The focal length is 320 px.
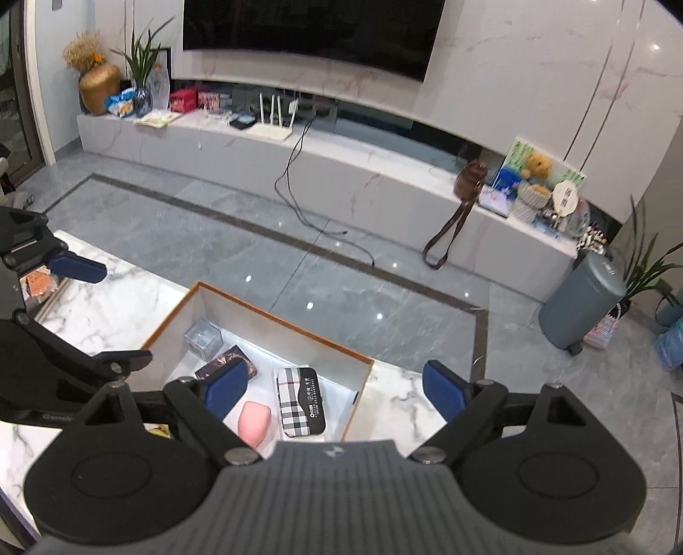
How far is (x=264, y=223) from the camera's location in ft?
4.466

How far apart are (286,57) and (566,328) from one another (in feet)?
5.564

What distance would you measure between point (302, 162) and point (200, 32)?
0.890 m

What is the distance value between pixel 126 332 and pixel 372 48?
1.211 m

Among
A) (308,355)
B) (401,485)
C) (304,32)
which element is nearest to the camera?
(401,485)

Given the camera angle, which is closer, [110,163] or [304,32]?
[304,32]

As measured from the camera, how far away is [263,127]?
52.07 inches

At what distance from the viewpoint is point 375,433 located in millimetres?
475

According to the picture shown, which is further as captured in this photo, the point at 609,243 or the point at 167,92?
the point at 167,92

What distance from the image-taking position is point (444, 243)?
131.1cm

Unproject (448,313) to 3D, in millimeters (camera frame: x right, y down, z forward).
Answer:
(418, 101, 1186)

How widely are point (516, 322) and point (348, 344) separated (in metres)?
0.742

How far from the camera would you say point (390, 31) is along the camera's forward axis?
889mm

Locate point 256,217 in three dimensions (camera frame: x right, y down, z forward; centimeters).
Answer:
(-37.0, -31.0, 137.4)

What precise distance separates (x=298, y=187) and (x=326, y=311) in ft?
1.987

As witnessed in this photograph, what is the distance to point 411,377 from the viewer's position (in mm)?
548

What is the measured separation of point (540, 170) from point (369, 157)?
0.725 metres

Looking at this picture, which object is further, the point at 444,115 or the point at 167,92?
the point at 167,92

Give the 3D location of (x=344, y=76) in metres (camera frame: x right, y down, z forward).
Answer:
(0.020, -0.906, 1.169)

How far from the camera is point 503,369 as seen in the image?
105.6 cm

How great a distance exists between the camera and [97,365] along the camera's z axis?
140mm

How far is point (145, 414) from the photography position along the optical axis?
0.252 feet

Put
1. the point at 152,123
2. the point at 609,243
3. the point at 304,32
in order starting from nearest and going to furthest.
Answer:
the point at 304,32 → the point at 609,243 → the point at 152,123
